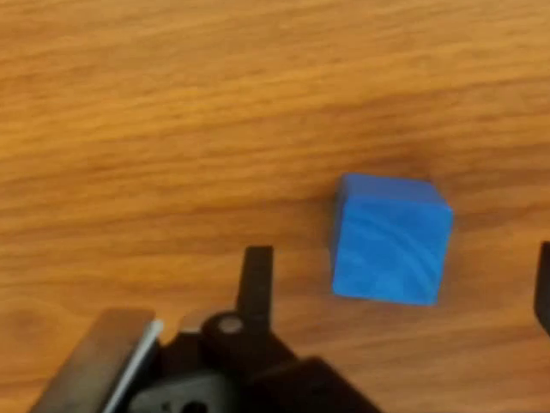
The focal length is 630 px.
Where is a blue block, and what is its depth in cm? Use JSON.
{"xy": [393, 226], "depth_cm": 18.3}
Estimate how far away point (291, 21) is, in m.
0.20
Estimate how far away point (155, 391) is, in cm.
10.9
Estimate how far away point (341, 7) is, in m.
0.20
